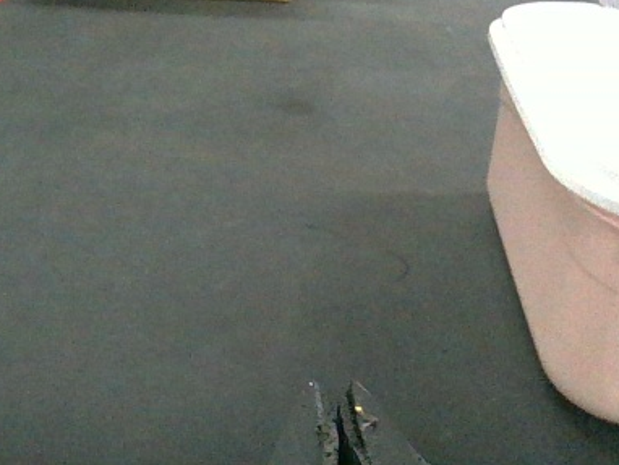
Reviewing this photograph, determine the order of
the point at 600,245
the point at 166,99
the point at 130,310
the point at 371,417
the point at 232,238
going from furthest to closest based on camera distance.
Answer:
the point at 166,99
the point at 232,238
the point at 130,310
the point at 600,245
the point at 371,417

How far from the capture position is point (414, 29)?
1.089 meters

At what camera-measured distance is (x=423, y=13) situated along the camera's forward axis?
3.909ft

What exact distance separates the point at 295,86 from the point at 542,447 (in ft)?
1.906

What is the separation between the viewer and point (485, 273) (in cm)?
48.9

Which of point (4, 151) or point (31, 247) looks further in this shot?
point (4, 151)

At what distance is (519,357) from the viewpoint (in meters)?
0.413

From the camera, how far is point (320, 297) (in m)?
0.456

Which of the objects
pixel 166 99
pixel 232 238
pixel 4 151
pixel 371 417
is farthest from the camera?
pixel 166 99

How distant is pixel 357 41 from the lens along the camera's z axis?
3.337 feet

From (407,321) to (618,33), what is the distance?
0.245m

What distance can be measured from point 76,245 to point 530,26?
0.369 meters

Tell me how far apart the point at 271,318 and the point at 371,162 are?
0.262 meters

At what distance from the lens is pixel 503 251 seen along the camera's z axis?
516mm

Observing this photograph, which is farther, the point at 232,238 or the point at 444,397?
the point at 232,238

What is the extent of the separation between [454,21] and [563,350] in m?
0.895

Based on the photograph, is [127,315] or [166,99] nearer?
[127,315]

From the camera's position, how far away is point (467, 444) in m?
0.354

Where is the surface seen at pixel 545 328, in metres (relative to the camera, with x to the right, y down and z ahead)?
(0.135, 0.055, 0.382)

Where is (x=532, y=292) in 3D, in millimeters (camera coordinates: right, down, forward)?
(137, 38, 413)

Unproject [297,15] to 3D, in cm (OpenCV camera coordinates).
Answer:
(-2.3, -36.7, 112.7)

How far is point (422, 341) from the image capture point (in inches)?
16.63

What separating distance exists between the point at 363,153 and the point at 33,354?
38.6 centimetres
